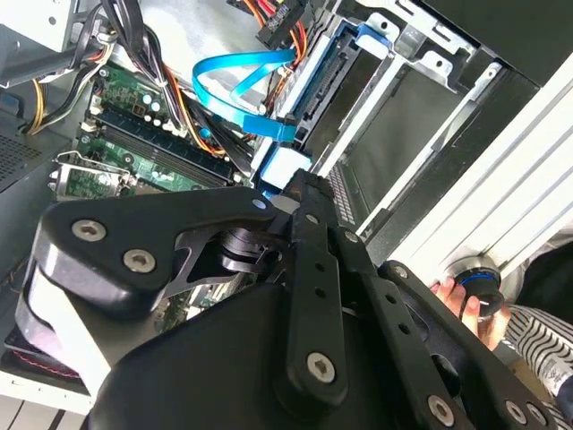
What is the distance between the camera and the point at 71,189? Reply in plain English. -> About 37.9 centimeters from the camera.
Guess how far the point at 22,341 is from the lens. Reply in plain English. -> Around 30.8 centimeters.
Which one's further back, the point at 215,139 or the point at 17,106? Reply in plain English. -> The farther one is the point at 17,106.
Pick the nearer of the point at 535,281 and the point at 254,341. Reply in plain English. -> The point at 254,341 is nearer.
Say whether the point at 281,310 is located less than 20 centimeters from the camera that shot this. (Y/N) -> Y
